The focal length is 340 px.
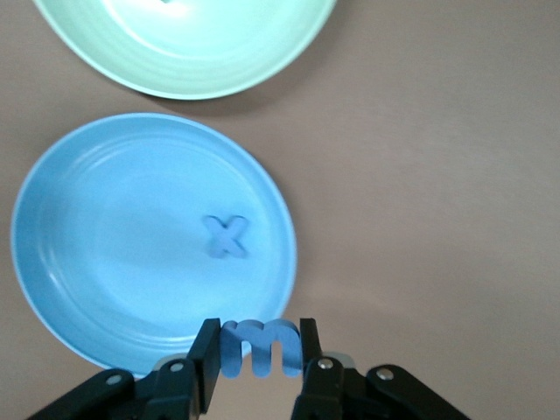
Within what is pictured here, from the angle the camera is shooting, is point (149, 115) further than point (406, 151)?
No

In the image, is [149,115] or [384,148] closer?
[149,115]

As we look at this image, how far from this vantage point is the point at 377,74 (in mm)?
246

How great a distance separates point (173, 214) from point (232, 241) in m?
0.05

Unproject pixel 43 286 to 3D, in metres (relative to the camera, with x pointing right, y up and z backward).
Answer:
(-0.184, -0.058, -0.258)

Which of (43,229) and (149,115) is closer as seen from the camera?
(149,115)

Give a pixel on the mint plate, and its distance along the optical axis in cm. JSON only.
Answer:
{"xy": [192, 52], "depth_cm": 23.9}

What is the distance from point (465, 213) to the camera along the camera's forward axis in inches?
10.58

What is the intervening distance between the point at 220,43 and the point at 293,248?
15.6cm

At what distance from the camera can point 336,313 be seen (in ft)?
0.94

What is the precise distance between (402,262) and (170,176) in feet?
0.65

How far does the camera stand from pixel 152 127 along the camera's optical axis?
0.785ft

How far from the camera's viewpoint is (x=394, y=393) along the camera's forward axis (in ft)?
0.32

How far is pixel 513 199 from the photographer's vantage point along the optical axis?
26.6 cm

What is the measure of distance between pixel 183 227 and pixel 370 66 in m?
0.19

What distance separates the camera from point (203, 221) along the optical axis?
10.45 inches

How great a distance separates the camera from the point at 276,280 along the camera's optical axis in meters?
0.27

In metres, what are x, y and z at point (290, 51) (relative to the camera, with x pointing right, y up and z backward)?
(0.005, 0.106, -0.224)
